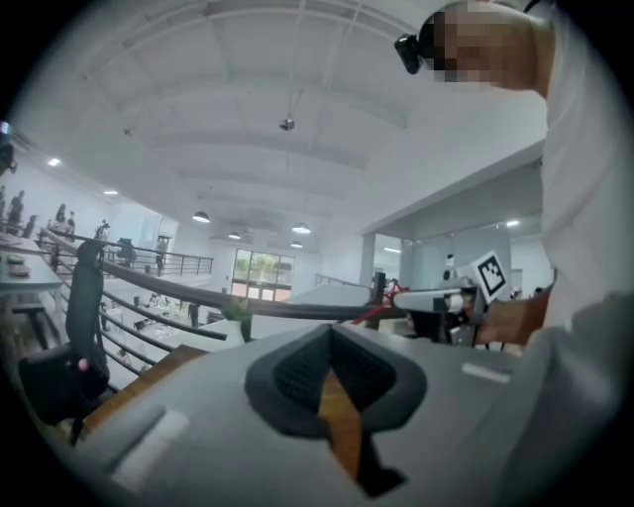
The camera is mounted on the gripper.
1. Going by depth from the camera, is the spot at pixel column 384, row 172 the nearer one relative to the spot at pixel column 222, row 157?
Yep
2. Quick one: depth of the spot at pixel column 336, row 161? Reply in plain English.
Roughly 336 cm.
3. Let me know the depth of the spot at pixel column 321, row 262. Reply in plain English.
Somewhere near 779 cm.
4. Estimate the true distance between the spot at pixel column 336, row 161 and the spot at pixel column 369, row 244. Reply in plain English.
I'd say 230 cm.
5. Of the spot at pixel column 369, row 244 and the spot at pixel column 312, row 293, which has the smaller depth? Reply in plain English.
The spot at pixel column 312, row 293 is closest.
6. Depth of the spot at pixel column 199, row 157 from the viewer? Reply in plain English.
Roughly 317 cm from the viewpoint.
